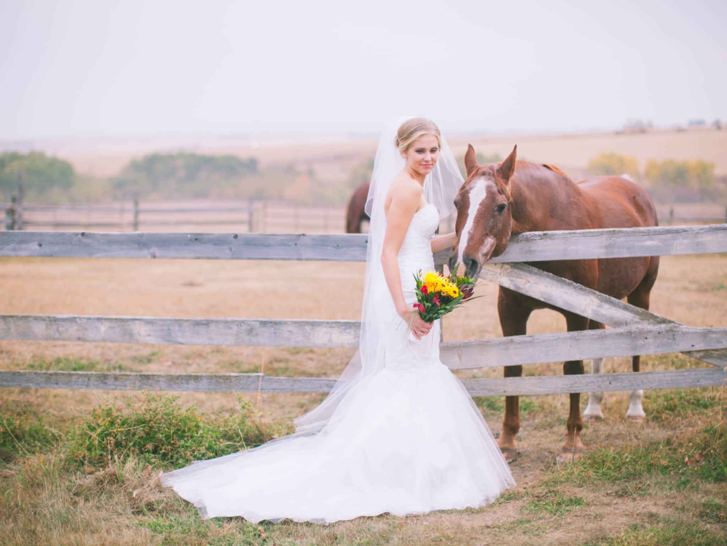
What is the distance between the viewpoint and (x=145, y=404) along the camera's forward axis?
439 centimetres

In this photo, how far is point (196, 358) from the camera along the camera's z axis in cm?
720

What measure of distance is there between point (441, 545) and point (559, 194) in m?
2.74

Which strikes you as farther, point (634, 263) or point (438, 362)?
point (634, 263)

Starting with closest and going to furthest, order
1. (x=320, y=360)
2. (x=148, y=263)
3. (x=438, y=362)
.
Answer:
(x=438, y=362) → (x=320, y=360) → (x=148, y=263)

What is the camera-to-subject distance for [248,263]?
19281 mm

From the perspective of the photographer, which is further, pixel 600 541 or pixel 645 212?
pixel 645 212

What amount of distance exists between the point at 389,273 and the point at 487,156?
52.8 metres

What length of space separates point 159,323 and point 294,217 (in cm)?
3849

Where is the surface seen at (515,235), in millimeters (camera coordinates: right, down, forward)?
(1083, -268, 3877)

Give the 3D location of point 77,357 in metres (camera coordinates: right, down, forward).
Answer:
(-3.62, 1.07, 6.91)

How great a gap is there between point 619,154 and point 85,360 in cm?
4972

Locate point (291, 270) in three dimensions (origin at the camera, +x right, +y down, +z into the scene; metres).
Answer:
(-2.27, -0.07, 17.23)

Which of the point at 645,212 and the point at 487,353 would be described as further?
the point at 645,212

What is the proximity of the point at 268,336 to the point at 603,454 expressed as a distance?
104 inches

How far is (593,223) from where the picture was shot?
4.54 metres

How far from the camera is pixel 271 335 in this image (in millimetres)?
4273

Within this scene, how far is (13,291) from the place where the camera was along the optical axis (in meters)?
11.6

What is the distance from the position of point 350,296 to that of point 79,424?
788 centimetres

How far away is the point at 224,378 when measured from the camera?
4.35 metres

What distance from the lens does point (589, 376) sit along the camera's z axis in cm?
418

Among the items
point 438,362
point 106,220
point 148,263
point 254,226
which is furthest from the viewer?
point 106,220

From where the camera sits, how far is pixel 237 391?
439 centimetres
